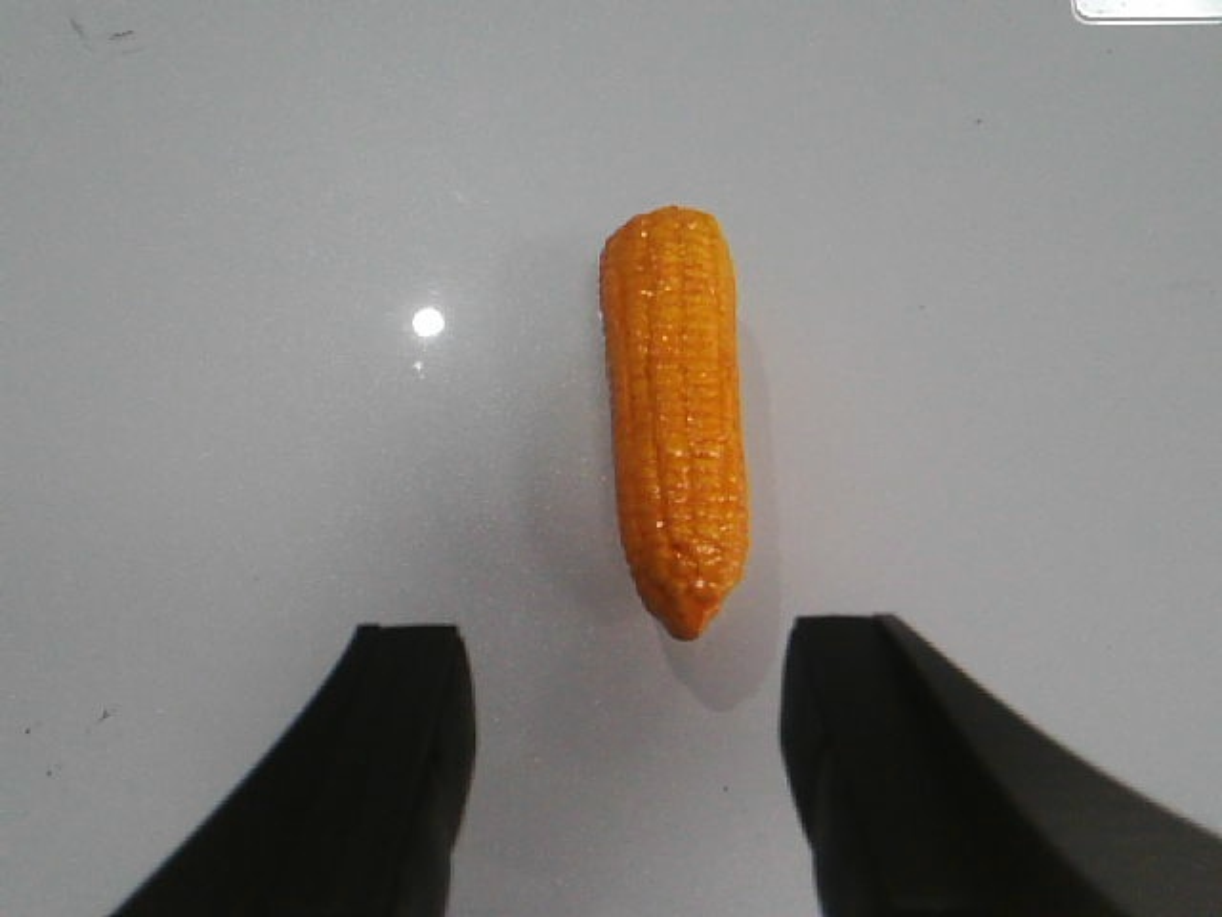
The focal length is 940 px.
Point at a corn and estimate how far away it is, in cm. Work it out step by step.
Location: (669, 268)
Edge pixels: (662, 209), (692, 638)
Size in the image = √((692 - 662)² + (638 - 209)²) = 430 px
Actual size ≈ 13.2 cm
Depth = focal length × actual size / size in the image = 940 × 13.2 / 430 = 28.9 cm
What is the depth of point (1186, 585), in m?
0.285
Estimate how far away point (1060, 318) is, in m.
0.321
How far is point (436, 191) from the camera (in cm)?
35.7
